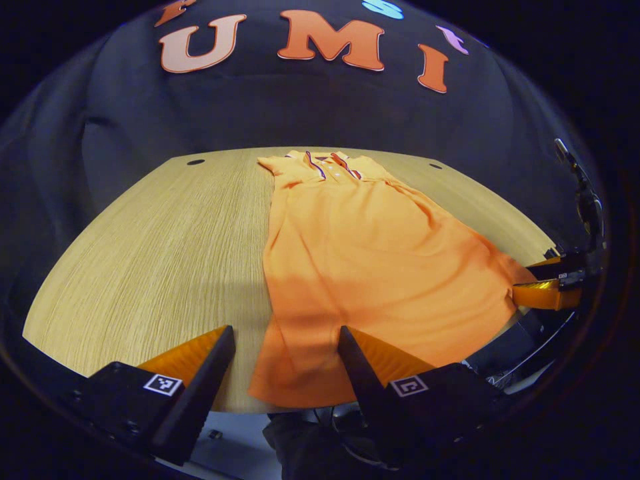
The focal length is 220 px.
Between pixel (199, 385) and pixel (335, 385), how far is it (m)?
~0.10m
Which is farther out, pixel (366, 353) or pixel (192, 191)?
Pixel (192, 191)
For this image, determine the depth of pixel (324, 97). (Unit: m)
~0.58m
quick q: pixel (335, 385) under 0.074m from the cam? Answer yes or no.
No
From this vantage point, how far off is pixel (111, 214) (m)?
~0.27m
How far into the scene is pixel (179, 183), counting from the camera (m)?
~0.39m
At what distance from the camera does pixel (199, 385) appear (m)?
~0.06m
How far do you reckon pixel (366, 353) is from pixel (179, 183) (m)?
~0.50m
